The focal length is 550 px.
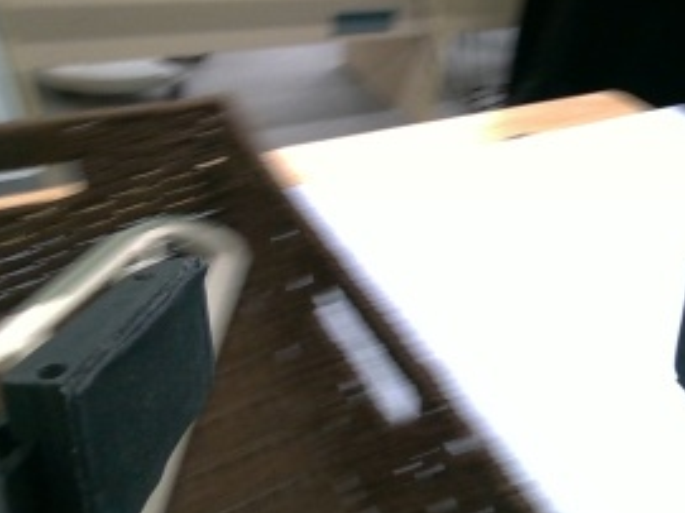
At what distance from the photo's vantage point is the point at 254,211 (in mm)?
317

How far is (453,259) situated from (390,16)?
138.1cm

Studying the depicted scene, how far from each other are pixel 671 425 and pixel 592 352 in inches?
2.48

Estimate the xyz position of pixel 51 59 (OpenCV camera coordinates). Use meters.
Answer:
(-0.661, -0.451, 1.299)

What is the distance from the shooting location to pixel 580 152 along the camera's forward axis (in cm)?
56.9

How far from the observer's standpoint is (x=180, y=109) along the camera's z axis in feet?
1.072

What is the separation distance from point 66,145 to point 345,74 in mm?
1988

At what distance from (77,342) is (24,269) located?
0.310 meters

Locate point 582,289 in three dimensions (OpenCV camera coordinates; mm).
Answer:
(183, 25, 403)

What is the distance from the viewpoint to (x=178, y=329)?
0.285ft

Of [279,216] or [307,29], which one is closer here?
[279,216]

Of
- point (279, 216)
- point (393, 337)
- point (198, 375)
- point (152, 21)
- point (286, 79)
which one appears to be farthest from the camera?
point (286, 79)

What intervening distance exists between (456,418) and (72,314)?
7.97 inches

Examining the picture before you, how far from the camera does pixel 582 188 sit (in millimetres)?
516

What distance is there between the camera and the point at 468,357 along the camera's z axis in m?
0.346

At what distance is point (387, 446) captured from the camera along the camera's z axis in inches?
8.97

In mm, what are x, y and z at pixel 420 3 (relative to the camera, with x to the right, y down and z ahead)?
(237, -757, 1616)

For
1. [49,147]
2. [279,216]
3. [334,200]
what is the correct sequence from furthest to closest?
1. [334,200]
2. [49,147]
3. [279,216]

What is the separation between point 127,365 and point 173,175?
29.4cm

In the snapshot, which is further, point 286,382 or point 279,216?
point 286,382

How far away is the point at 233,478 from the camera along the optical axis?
275 millimetres

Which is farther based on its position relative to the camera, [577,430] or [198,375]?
[577,430]

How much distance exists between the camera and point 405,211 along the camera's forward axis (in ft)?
1.523
